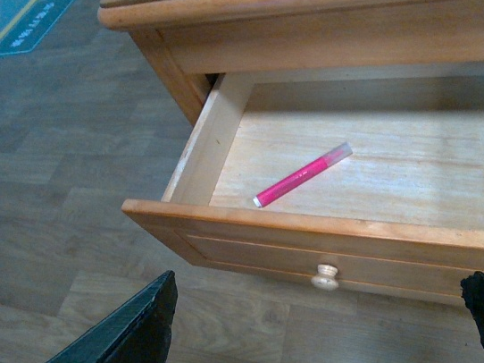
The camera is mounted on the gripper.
Looking at the drawer near (x=357, y=232) and the pink marker near (x=301, y=174), the one lying closer to the gripper's fingertips is the drawer.
In this shot, the vertical image direction of the pink marker near (x=301, y=174) with respect to the round knob near (x=326, y=276) is up.
As seen in the photo, from the round knob near (x=326, y=276) the gripper is off to the left.
